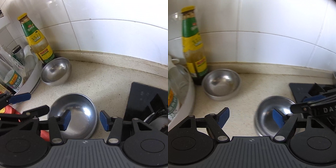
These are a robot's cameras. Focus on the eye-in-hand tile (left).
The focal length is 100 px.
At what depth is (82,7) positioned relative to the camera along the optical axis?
8.23 inches

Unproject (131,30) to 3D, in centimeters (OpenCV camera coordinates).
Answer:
(12.9, -15.2, 21.4)

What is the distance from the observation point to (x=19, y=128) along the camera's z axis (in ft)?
0.201

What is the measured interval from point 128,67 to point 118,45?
85 mm

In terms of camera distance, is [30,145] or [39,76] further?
[39,76]

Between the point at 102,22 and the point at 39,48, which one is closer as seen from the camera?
the point at 102,22

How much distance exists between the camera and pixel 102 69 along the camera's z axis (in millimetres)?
338

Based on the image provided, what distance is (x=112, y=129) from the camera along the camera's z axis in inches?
2.68

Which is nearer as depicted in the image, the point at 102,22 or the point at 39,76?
the point at 102,22

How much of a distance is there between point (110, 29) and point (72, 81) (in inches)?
8.47

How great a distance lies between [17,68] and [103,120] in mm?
396

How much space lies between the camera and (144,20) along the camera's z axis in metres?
0.169

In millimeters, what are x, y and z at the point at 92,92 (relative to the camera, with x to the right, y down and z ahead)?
(26, 25, 296)

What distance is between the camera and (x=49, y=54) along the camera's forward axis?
0.360 metres

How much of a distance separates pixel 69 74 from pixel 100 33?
0.543 feet

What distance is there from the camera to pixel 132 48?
0.855ft

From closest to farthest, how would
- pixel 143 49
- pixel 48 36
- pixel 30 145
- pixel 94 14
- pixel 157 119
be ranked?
pixel 30 145 < pixel 157 119 < pixel 94 14 < pixel 143 49 < pixel 48 36

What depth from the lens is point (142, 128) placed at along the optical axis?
0.226 feet

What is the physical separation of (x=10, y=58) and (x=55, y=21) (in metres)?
0.224

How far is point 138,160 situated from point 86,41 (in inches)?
13.57

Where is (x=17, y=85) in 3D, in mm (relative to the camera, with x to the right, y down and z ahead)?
(-244, 3, 295)

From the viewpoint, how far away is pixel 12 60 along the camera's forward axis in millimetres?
311

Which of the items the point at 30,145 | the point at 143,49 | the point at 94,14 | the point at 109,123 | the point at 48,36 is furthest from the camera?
the point at 48,36
